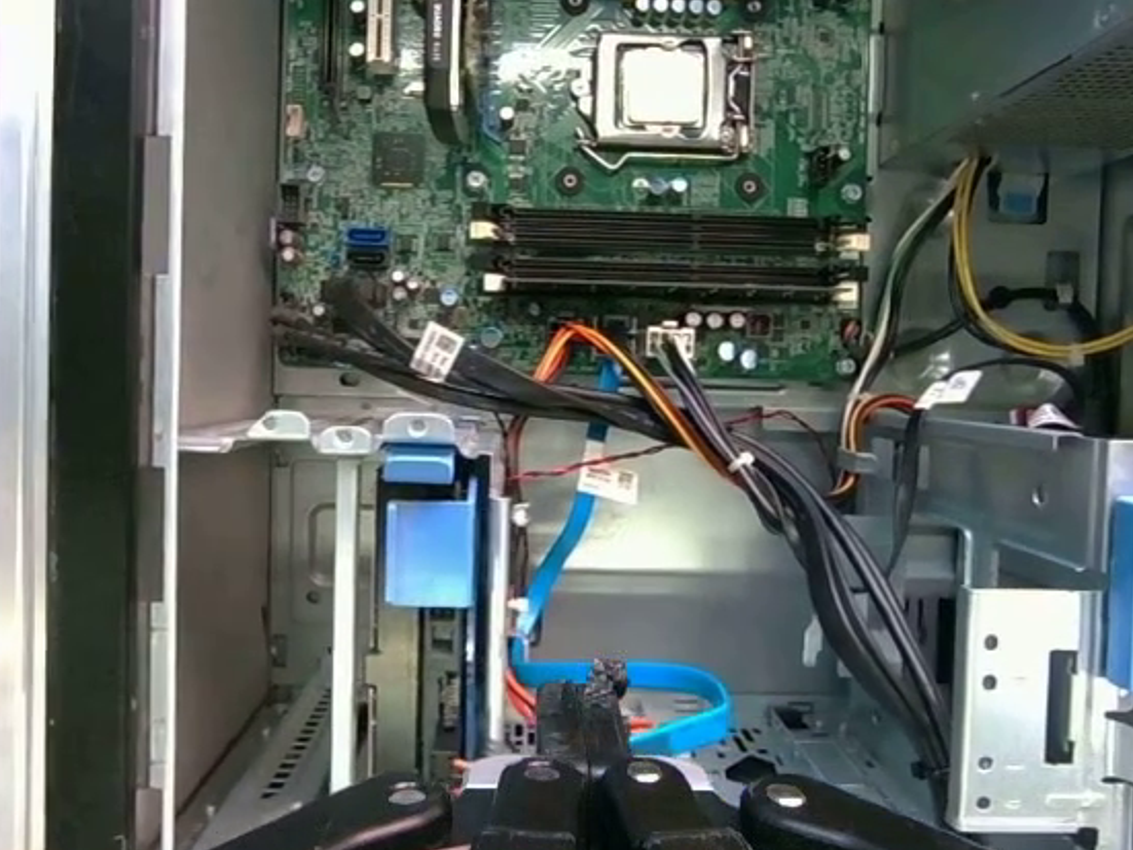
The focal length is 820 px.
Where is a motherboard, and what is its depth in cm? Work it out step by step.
Position in the image: (576, 108)
Edge pixels: (285, 121), (867, 139)
Apparent size = √((867 - 285)² + (139 - 121)²) = 582 px
Physical size ≈ 24.1 cm
Distance from the camera = focal length · physical size / apparent size = 820 · 24.1 / 582 = 34.0 cm
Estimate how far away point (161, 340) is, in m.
0.187
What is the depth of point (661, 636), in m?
0.361
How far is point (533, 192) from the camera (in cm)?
33.7
